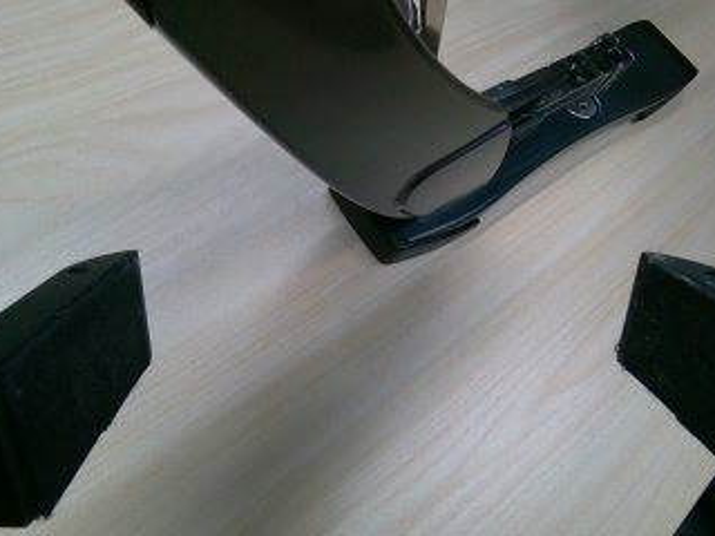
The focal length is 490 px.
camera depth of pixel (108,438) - 151 millimetres
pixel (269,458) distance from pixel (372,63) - 132 millimetres
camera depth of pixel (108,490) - 146 millimetres
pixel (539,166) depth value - 224 millimetres
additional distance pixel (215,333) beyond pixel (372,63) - 99 millimetres
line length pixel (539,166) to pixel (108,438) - 204 millimetres
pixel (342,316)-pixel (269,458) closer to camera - pixel (269,458)
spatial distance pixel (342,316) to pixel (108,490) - 95 millimetres
